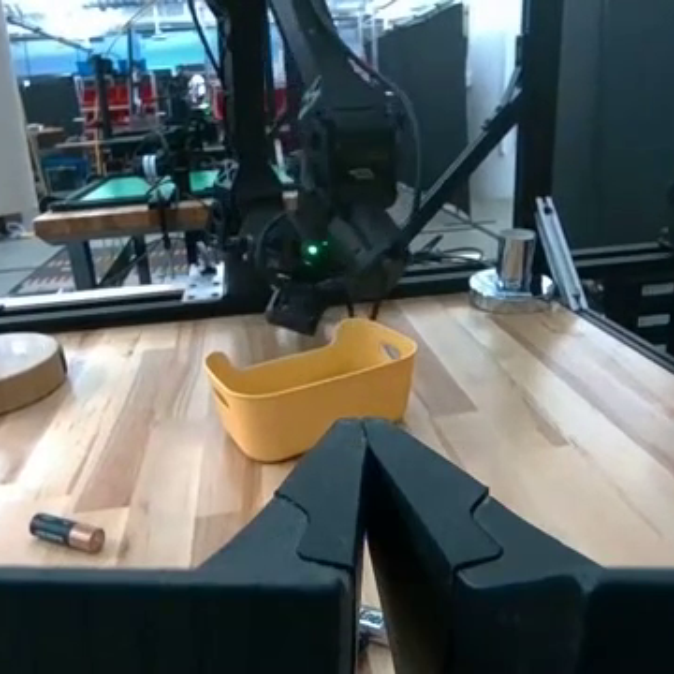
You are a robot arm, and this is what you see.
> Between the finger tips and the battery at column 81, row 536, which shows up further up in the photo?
the finger tips
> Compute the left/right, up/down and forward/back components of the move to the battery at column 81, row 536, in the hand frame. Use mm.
left 151 mm, down 179 mm, forward 205 mm
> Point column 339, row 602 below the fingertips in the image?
yes
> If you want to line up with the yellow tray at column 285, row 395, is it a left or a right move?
left
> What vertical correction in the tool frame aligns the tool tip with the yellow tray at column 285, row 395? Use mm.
down 115 mm
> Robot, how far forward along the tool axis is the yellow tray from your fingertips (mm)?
268 mm
